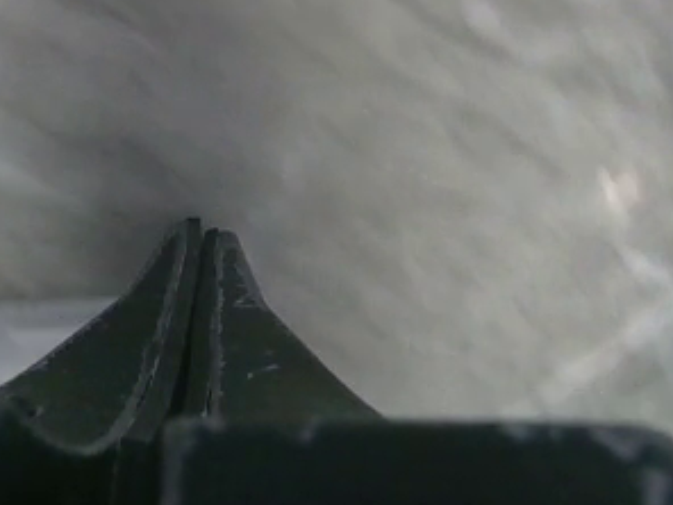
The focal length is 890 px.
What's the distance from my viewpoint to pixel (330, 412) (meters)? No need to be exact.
0.08 meters
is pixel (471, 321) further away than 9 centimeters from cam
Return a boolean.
true
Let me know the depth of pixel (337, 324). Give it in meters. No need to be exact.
0.17 meters
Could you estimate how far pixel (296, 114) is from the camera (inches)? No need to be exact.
6 inches
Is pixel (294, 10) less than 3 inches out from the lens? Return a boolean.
false
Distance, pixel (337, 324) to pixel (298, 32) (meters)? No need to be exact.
0.06 meters
